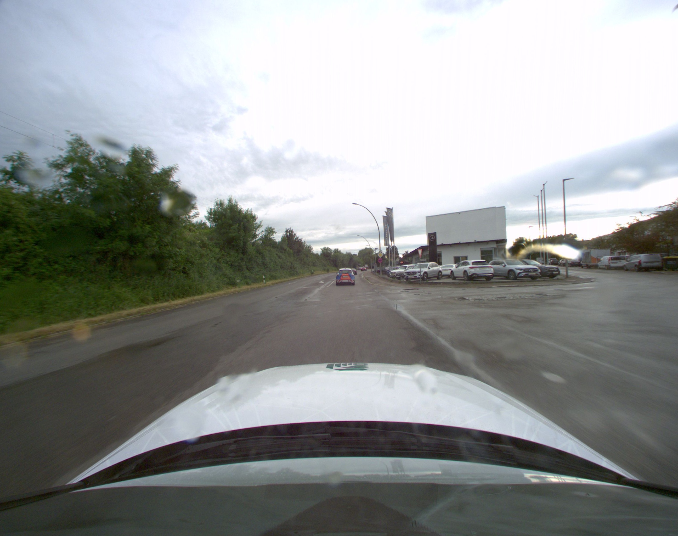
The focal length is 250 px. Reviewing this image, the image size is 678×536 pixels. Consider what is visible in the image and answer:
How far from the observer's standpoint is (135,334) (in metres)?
6.72

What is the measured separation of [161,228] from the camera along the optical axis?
14.4m

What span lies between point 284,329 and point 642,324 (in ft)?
27.6

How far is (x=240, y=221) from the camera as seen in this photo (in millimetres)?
29195

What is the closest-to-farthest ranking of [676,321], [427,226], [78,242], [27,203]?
[676,321] < [27,203] < [78,242] < [427,226]

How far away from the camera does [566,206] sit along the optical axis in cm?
2141

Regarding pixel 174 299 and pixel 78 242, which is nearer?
pixel 78 242

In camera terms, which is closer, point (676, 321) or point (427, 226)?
point (676, 321)

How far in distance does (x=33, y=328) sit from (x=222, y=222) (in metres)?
22.1

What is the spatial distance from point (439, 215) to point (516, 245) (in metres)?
13.8

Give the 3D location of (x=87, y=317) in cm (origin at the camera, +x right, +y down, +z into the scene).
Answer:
(-1026, 201, 1017)

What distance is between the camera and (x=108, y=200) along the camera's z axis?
12308 millimetres

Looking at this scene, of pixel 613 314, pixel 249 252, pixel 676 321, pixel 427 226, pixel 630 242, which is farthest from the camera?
pixel 427 226

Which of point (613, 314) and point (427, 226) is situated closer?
point (613, 314)

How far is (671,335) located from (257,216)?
4067cm

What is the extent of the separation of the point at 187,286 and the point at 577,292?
2181 cm

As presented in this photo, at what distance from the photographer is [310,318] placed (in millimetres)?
7920

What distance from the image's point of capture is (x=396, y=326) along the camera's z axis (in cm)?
666

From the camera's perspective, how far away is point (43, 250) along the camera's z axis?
34.2 ft

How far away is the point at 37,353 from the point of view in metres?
5.35

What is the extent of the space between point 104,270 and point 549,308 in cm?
1940

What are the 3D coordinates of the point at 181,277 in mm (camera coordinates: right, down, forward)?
(-11333, 721, 17743)

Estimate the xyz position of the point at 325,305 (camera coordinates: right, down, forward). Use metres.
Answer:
(-0.77, 1.65, 10.87)
